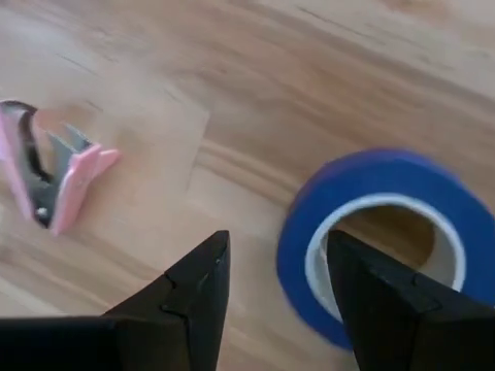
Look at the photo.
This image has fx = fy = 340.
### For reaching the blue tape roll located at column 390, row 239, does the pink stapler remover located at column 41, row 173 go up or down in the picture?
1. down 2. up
1. down

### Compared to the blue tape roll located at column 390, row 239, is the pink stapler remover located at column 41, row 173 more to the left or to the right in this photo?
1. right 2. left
2. left

